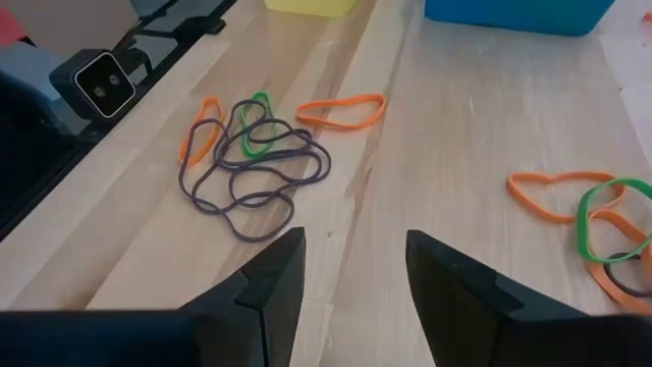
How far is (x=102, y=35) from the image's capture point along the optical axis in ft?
6.45

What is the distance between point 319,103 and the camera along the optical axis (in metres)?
0.29

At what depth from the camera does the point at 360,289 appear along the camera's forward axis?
189 mm

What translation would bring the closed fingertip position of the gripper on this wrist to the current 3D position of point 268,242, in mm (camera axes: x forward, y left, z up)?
(102, 48, -18)

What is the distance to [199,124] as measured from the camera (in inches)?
10.85

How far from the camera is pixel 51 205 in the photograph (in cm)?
24.0

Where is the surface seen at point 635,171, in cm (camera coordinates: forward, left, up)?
(22.7, -21.3, 0.9)

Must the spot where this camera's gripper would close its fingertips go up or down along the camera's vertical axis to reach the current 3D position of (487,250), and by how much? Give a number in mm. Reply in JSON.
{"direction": "down", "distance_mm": 21}

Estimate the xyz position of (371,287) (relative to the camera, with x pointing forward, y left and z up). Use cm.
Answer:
(18.9, -2.5, -5.9)

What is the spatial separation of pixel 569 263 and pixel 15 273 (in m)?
0.34

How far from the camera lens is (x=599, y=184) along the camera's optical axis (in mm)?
222

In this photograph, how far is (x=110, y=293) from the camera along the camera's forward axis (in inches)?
7.73

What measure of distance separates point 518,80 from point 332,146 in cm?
18.4

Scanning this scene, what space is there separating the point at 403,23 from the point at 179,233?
0.32 meters

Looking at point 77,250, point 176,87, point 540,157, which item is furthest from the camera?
point 176,87

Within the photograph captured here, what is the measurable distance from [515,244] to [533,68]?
0.638 ft

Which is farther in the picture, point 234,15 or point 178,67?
point 234,15

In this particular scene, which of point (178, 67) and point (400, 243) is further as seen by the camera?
point (178, 67)

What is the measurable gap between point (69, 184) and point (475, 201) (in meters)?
0.30

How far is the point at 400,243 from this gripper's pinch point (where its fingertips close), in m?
0.10

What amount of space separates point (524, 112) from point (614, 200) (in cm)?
9.4

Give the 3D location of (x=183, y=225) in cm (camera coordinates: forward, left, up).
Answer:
(22.3, 9.7, -2.7)

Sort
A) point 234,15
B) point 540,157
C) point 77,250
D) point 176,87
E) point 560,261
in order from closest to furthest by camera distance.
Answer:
point 560,261 → point 77,250 → point 540,157 → point 176,87 → point 234,15

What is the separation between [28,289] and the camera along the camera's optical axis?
201 millimetres

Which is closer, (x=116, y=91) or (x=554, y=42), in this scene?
(x=116, y=91)

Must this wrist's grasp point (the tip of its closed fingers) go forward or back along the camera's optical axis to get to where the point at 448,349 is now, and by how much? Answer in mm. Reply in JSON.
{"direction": "back", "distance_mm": 31}

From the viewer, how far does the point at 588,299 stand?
0.18 metres
